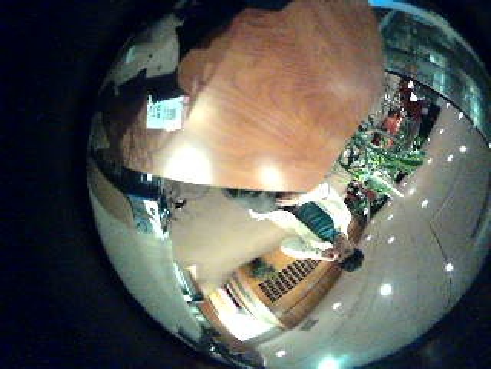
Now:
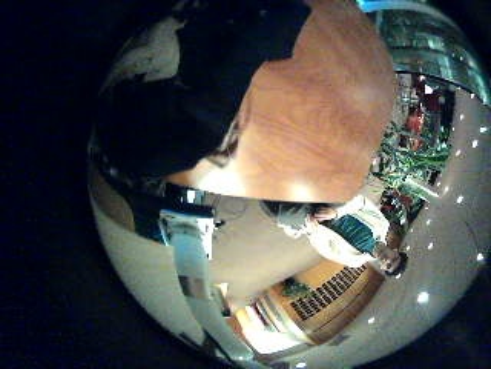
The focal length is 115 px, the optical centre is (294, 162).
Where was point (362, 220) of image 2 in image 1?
[325, 209]
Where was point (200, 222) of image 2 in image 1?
[145, 204]
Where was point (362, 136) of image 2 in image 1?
[333, 123]
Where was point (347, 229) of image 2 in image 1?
[309, 216]
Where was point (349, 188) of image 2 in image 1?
[312, 177]
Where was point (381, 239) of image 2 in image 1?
[342, 229]
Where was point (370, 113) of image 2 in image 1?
[346, 101]
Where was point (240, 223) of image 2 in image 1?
[203, 203]
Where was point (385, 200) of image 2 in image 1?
[351, 190]
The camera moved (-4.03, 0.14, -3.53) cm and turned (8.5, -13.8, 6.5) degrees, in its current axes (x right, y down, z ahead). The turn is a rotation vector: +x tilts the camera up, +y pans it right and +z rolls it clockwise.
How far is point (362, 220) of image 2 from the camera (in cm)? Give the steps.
Match in image 1: (325, 209)
Lens distortion: too large to triangulate
Depth ≈ 71.3 cm
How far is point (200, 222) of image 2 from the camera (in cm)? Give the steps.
Match in image 1: (145, 204)
Lens distortion: too large to triangulate
Depth ≈ 19.1 cm
